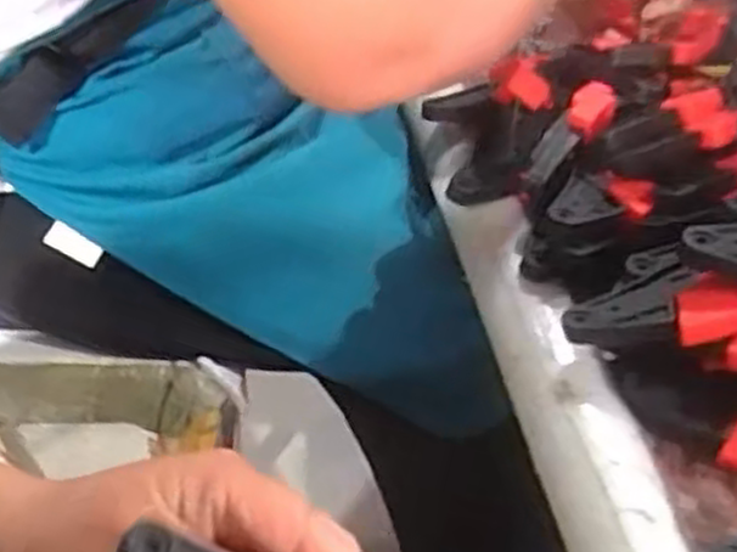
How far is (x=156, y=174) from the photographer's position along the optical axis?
0.507 meters

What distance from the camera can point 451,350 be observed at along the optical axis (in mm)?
609

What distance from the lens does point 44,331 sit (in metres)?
0.564

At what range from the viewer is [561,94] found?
0.626 meters

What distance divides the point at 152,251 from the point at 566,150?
244mm

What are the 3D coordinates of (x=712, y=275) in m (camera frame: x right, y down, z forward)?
(0.159, 0.000, 0.463)

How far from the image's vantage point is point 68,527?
28.6 cm

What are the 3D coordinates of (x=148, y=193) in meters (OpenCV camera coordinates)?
(-0.126, -0.047, 0.507)

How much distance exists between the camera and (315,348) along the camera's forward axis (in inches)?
22.76

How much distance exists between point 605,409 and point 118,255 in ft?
0.890

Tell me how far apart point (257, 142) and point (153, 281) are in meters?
0.102

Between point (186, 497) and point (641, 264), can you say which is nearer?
point (186, 497)

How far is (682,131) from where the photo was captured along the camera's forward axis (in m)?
0.544

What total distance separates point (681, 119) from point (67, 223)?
1.185ft

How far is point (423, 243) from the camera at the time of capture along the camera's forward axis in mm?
588

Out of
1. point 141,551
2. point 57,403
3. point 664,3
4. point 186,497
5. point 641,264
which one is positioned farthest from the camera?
point 664,3

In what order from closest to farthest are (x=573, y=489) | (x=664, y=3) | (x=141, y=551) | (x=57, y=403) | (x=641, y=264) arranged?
1. (x=141, y=551)
2. (x=573, y=489)
3. (x=641, y=264)
4. (x=57, y=403)
5. (x=664, y=3)

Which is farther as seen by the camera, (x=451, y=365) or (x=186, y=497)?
(x=451, y=365)

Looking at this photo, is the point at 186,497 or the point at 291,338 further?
the point at 291,338

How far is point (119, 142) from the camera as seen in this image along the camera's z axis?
49.6 centimetres

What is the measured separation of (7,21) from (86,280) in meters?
0.163

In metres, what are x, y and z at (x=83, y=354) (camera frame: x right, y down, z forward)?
(-0.183, 0.051, 0.563)

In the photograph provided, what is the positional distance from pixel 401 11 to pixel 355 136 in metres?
0.152
